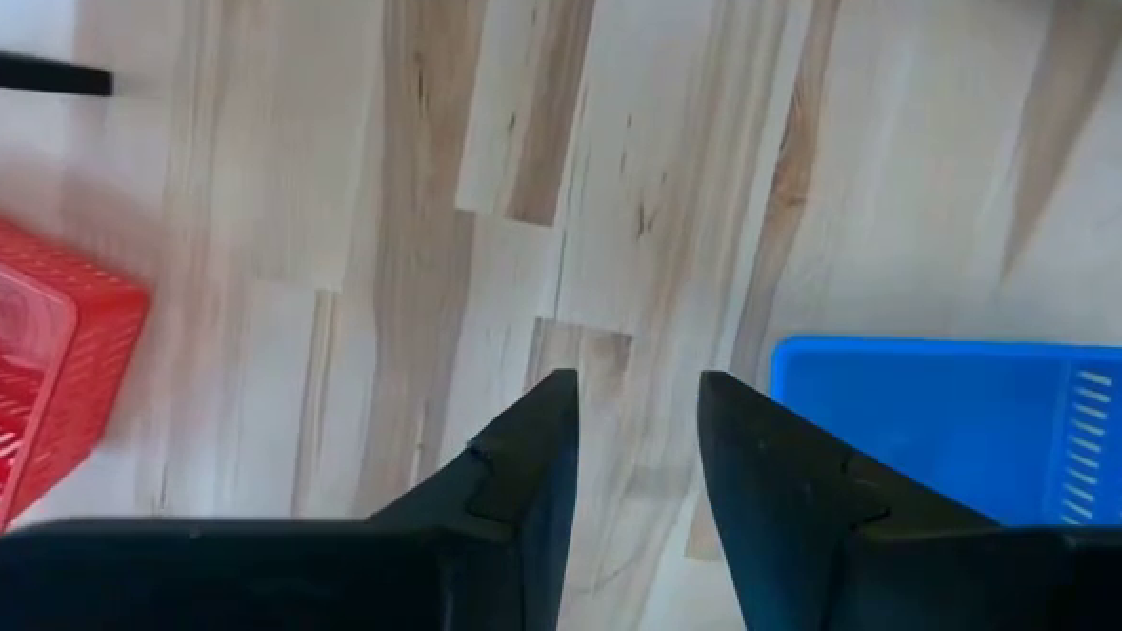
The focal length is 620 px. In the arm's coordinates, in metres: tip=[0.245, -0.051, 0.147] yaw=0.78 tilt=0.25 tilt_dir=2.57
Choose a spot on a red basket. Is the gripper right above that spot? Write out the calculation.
Red basket: at (65, 296)
Spot straight below the gripper: (637, 297)
Error right in the picture ≈ -0.216 m
Error up in the picture ≈ 0.004 m
Picture right, in the arm's axes = (cos(yaw), sin(yaw)) = (cos(0.78), sin(0.78)) = (0.711, 0.703)
Picture up, in the arm's axes = (-sin(yaw), cos(yaw)) = (-0.703, 0.711)
Move = error right · picture right + error up · picture up = -0.216 · (0.711, 0.703) + 0.004 · (-0.703, 0.711) = (-0.156, -0.149) m
Target = tip + move = (0.245, -0.051) + (-0.156, -0.149) = (0.089, -0.200) m
Length of the move = √((-0.156)² + (-0.149)²) = 0.216 m
Lined up (within 0.02 m)? 0.216 ≥ 0.02, so no
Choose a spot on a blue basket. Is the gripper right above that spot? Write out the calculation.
Blue basket: at (1042, 429)
Spot straight below the gripper: (637, 297)
Error right in the picture ≈ 0.180 m
Error up in the picture ≈ -0.058 m
Picture right, in the arm's axes = (cos(yaw), sin(yaw)) = (cos(0.78), sin(0.78)) = (0.711, 0.703)
Picture up, in the arm's axes = (-sin(yaw), cos(yaw)) = (-0.703, 0.711)
Move = error right · picture right + error up · picture up = 0.180 · (0.711, 0.703) + (-0.058) · (-0.703, 0.711) = (0.169, 0.085) m
Target = tip + move = (0.245, -0.051) + (0.169, 0.085) = (0.414, 0.034) m
Length of the move = √(0.169² + 0.085²) = 0.189 m
Lined up (within 0.02 m)? 0.189 ≥ 0.02, so no
